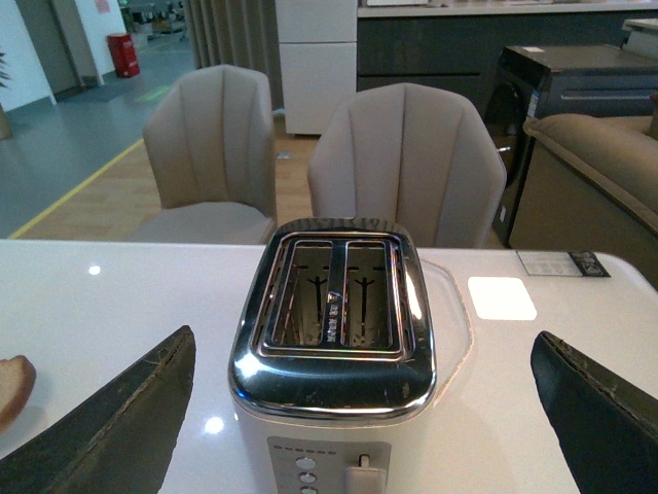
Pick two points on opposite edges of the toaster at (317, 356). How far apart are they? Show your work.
Real size: about 15.1 cm
Edge pixels: (230, 356), (434, 356)
Apparent size = 434 - 230 = 204 px
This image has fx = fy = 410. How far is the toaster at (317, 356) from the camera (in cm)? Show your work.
Depth = focal length * real size / apparent size = 410 * 15.1 / 204 = 30.3 cm
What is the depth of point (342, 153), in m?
1.065
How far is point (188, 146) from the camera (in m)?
1.443
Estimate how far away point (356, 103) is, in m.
1.071
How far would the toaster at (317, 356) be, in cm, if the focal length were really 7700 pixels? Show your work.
Depth = focal length * real size / apparent size = 7700 * 15.1 / 204 = 570.0 cm
